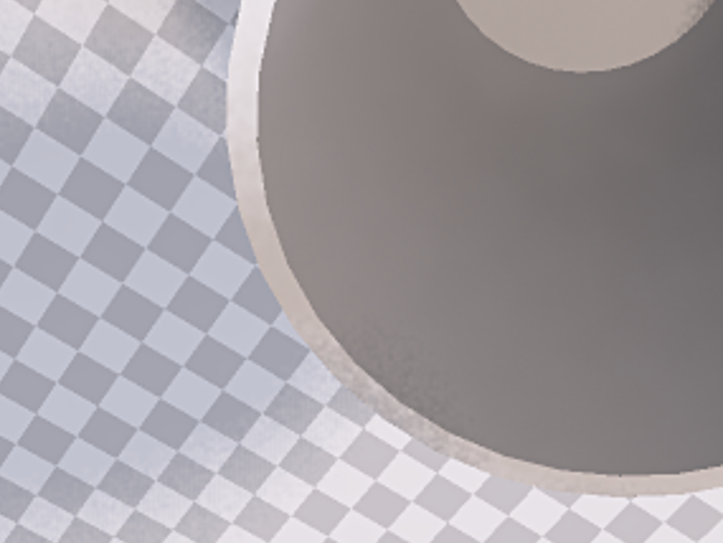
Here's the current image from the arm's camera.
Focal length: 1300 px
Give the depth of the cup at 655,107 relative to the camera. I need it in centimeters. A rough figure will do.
22 centimeters from the camera.
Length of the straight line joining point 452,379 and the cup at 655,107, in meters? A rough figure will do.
My estimate is 0.09 meters.
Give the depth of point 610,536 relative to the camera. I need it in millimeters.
Close to 291 millimeters.
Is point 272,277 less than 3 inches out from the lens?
no
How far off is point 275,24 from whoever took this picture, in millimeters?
It's 131 millimeters away.
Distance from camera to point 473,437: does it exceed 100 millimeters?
yes
